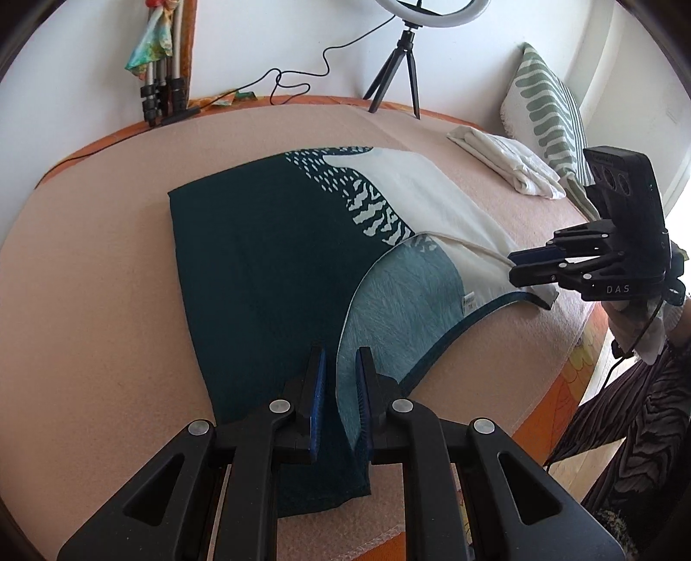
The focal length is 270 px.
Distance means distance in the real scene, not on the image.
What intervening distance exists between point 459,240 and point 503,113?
876mm

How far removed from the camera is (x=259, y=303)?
143mm

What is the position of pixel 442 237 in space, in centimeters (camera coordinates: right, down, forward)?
(7.4, -3.7, 18.4)

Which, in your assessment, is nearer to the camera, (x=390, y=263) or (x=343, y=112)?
(x=390, y=263)

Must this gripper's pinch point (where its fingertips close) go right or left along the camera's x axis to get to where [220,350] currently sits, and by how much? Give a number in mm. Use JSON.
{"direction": "left", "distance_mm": 63}

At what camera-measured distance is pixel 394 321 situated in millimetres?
141

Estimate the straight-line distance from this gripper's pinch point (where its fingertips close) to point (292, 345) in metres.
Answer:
0.03

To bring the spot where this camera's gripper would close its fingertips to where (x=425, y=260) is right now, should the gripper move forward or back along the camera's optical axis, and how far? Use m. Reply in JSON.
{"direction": "forward", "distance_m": 0.034}

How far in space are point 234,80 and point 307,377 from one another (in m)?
0.54

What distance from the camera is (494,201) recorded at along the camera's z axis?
31.7 centimetres

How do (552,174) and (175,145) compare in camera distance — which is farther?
(552,174)

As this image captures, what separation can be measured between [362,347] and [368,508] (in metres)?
0.09

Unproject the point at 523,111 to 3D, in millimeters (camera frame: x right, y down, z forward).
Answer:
(614, -597, 590)

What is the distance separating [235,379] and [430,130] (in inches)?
21.35

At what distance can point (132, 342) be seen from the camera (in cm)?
12.8

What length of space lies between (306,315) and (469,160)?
42.4cm

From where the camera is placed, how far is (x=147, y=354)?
0.13m

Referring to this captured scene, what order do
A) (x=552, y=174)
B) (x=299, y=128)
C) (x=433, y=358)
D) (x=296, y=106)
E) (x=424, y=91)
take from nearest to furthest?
(x=433, y=358) < (x=299, y=128) < (x=296, y=106) < (x=552, y=174) < (x=424, y=91)

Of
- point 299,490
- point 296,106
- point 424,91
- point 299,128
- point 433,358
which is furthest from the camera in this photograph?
point 424,91

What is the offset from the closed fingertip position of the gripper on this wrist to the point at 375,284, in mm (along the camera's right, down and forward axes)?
(19, -37, 19)

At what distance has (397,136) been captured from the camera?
1.204ft

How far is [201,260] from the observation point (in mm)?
155

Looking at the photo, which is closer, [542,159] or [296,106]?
[296,106]

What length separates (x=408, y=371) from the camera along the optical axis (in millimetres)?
130

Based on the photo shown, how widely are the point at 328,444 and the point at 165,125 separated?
48.0 cm

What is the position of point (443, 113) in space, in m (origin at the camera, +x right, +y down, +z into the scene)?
(0.313, -0.534, 0.646)

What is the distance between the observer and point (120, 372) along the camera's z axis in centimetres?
11.3
